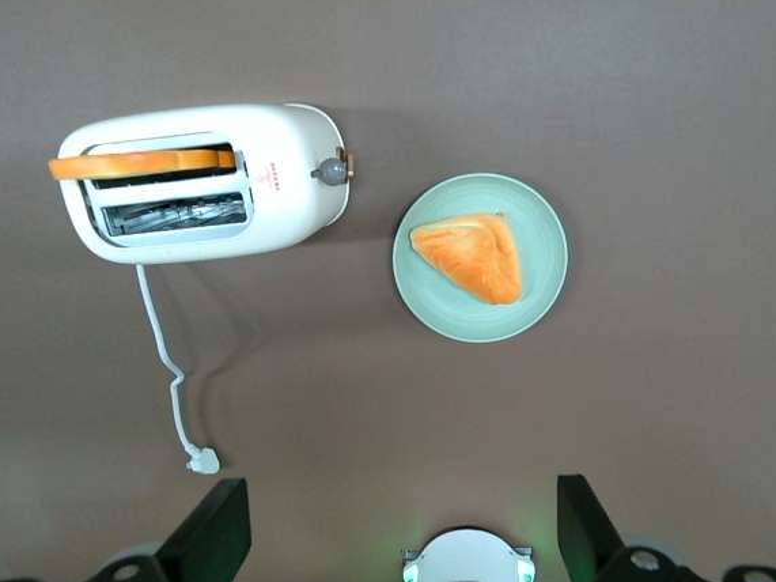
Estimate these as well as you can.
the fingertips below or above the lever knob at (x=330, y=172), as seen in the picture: below
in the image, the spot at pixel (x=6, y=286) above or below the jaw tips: above
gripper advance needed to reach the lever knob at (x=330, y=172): 31.8cm
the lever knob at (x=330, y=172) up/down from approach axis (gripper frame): up by 11.8cm
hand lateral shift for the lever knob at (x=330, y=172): left by 8.7cm
